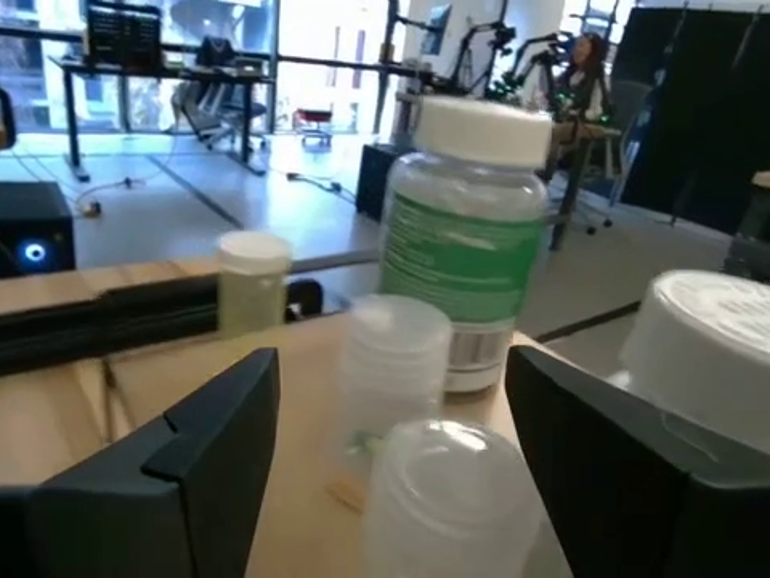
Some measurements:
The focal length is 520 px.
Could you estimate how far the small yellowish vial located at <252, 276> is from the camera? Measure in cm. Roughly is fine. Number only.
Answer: 18
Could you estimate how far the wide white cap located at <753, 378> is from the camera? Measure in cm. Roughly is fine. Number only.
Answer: 9
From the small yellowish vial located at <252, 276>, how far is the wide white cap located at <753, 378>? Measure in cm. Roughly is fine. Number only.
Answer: 14
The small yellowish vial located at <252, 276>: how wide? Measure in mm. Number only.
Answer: 24
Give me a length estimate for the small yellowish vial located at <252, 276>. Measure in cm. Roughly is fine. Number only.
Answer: 4
